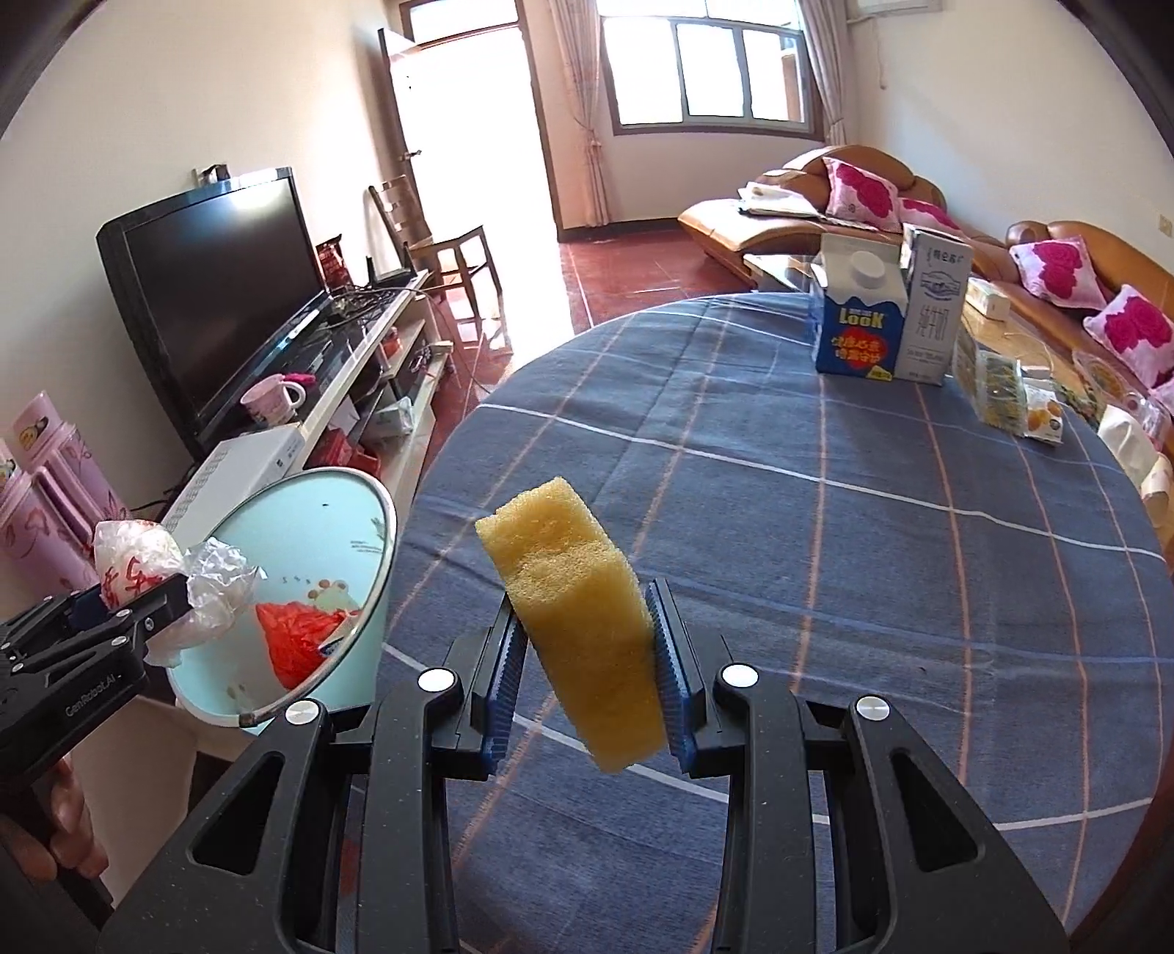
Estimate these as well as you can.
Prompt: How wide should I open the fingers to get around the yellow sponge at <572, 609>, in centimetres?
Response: 2.8 cm.

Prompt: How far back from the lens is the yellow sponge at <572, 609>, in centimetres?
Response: 9.8 cm.

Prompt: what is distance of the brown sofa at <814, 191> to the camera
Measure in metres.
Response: 1.889 m.

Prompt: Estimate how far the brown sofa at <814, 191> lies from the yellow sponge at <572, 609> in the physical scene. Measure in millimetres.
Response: 2748 mm.

